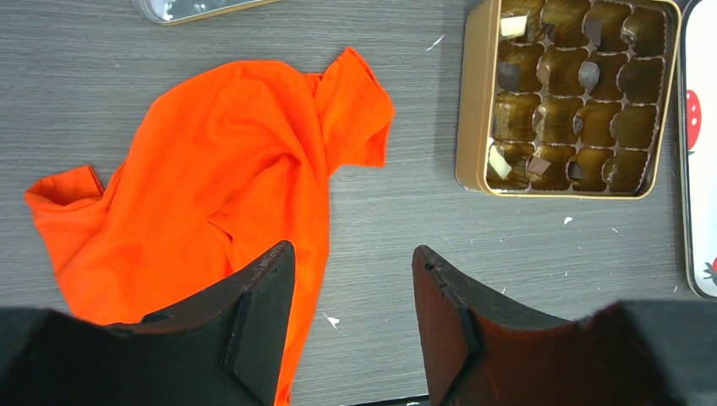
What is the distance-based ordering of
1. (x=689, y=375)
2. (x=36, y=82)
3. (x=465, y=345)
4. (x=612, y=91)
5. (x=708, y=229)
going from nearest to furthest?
1. (x=689, y=375)
2. (x=465, y=345)
3. (x=36, y=82)
4. (x=612, y=91)
5. (x=708, y=229)

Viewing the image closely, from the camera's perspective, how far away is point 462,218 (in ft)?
1.252

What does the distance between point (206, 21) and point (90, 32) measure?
93 millimetres

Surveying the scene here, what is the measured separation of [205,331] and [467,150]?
32.0 cm

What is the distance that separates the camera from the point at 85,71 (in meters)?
0.302

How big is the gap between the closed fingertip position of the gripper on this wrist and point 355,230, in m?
0.214

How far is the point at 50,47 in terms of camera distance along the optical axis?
0.967ft

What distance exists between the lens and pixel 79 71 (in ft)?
0.987

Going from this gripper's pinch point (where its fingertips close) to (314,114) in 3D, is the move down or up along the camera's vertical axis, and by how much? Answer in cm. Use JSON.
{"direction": "up", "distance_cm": 9.7}

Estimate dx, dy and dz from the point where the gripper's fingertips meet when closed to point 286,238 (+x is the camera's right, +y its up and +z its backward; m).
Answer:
(-0.057, -0.010, -0.154)

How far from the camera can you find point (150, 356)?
0.048m

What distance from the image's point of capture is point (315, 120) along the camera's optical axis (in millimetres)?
321

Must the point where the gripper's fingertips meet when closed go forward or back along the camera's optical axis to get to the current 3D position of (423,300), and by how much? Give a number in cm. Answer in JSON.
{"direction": "back", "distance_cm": 3.1}

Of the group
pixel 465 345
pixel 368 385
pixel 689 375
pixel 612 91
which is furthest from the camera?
pixel 368 385

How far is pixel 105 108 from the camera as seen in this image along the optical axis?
308 mm

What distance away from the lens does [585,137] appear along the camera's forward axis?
1.156 feet

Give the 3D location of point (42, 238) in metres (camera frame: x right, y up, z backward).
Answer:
(-0.275, -0.029, -0.314)

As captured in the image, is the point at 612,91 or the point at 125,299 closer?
the point at 125,299

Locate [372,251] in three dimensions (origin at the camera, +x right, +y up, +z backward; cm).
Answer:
(1.4, -4.7, -37.0)

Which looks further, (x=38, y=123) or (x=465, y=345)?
(x=38, y=123)

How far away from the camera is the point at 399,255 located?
0.375 metres

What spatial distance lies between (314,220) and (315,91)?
114mm

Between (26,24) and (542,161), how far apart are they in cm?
45.2

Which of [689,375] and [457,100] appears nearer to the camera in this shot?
[689,375]

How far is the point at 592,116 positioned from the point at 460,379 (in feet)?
1.174

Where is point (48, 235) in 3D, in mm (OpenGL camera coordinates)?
(-260, -25, -304)

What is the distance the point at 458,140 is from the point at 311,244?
0.586 feet
